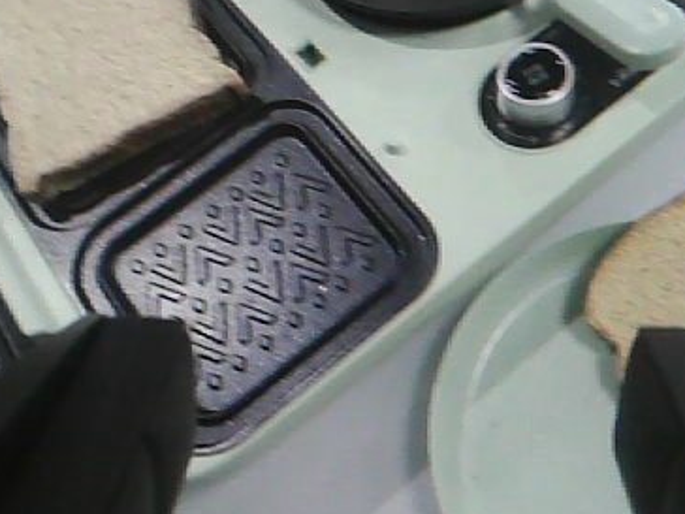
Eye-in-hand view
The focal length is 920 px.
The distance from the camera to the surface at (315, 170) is 16.1 inches.
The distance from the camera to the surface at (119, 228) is 16.5 inches.
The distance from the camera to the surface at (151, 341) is 4.3 inches.
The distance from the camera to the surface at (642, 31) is 13.7 inches.
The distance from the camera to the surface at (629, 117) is 15.1 inches.
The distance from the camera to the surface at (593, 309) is 15.4 inches.
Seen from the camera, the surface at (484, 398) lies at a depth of 16.1 inches.
